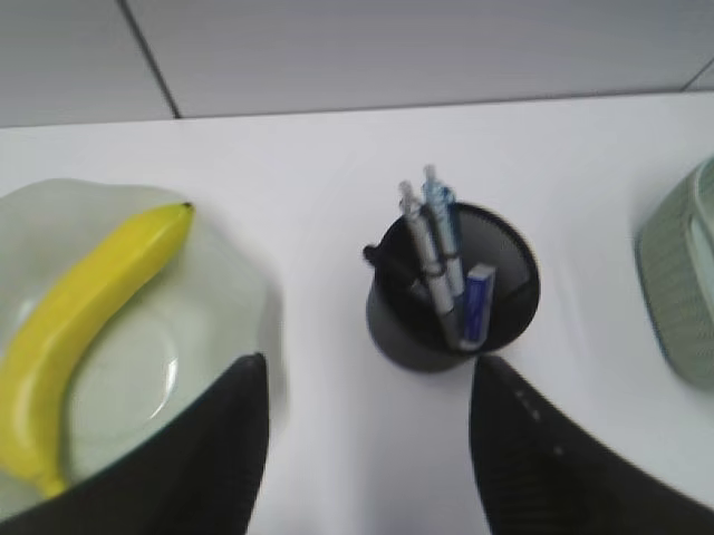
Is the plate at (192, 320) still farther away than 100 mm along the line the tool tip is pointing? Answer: Yes.
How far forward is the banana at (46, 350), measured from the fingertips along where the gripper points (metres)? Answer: Approx. 0.167 m.
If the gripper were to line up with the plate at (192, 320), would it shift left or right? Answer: Left.
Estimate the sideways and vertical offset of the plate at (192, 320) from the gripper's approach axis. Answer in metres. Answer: 0.109 m to the left; 0.094 m down.
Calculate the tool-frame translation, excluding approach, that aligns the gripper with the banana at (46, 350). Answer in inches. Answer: 7.0 in to the left; 3.5 in down.
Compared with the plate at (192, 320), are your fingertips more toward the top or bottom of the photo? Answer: Bottom.
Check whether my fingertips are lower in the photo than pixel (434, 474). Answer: No.
